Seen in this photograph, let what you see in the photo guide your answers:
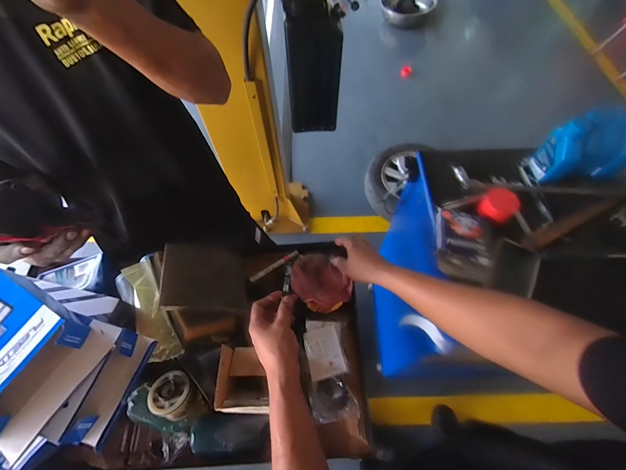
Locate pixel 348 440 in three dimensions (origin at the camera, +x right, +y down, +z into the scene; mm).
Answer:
(67, 390, 574)

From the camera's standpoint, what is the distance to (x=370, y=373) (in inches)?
51.90

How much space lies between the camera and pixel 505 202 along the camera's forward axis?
614mm

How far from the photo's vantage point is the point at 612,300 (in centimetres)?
55.1

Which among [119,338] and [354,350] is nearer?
[119,338]

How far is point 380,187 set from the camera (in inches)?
69.12

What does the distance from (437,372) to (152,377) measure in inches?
41.02

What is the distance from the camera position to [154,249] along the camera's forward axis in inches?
26.77

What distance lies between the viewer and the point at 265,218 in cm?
170.4

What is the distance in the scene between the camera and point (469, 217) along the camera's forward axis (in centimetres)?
62.9

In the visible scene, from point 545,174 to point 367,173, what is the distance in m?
1.149

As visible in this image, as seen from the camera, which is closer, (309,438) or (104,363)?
(309,438)

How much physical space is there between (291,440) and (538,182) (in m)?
0.724

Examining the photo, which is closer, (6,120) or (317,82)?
(6,120)

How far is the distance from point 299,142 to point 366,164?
1.384ft

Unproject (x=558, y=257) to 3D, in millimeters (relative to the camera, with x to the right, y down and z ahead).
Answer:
(466, 42, 574)

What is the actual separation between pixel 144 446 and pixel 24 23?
2.379ft

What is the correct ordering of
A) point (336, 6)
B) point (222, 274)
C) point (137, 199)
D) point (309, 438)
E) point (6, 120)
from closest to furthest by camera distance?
1. point (309, 438)
2. point (6, 120)
3. point (137, 199)
4. point (222, 274)
5. point (336, 6)

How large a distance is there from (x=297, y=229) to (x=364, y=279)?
119.0 cm

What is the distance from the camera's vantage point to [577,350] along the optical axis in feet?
1.014

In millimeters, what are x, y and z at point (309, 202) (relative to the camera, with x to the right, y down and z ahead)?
(-21, -211, 1971)

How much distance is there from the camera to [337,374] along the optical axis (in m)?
0.613

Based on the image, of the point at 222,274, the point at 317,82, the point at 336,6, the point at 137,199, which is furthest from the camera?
the point at 317,82
